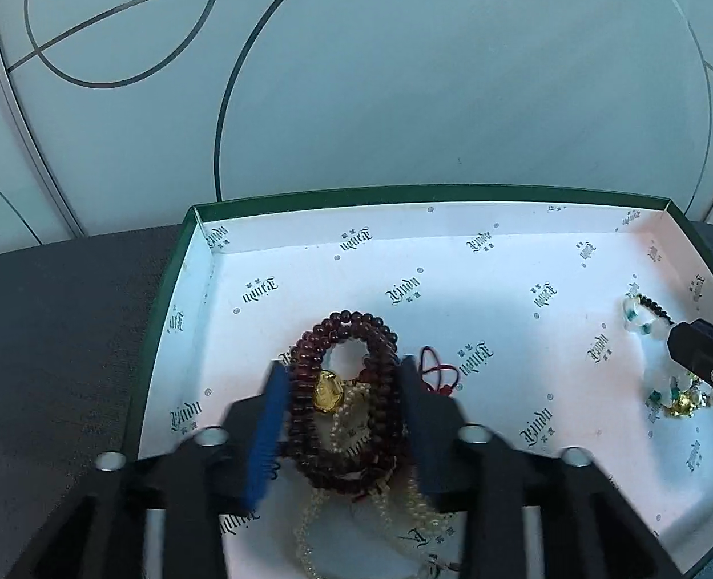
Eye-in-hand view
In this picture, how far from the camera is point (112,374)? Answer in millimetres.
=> 141 mm
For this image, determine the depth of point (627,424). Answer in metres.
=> 0.121 m
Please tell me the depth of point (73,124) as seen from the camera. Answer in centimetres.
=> 16.9 cm
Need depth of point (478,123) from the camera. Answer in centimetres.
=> 20.9 cm
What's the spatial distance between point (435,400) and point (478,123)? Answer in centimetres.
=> 19.3 cm
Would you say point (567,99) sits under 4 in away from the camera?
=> No
